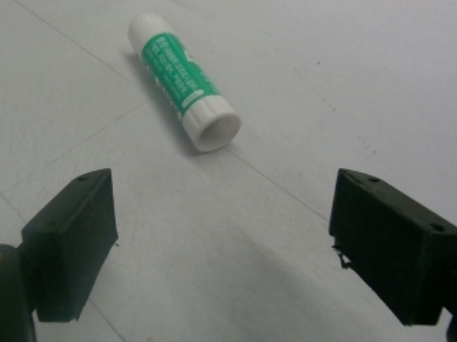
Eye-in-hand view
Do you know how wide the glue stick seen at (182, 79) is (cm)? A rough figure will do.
2 cm
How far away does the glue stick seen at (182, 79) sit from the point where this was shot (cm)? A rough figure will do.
15 cm
